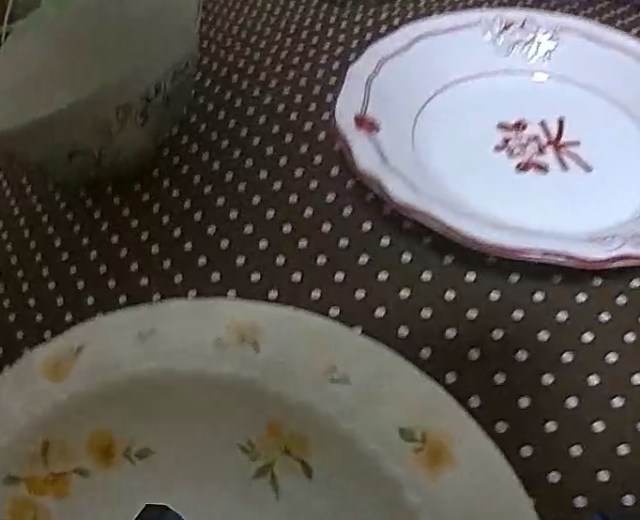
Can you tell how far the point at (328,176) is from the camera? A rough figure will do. 25 centimetres, roughly.
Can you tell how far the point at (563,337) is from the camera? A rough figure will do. 18 centimetres, roughly.
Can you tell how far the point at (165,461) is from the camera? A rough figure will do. 16 centimetres, roughly.
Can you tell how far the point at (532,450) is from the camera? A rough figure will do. 16 centimetres, roughly.
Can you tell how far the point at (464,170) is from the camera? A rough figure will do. 23 centimetres, roughly.
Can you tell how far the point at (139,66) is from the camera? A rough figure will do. 21 centimetres, roughly.
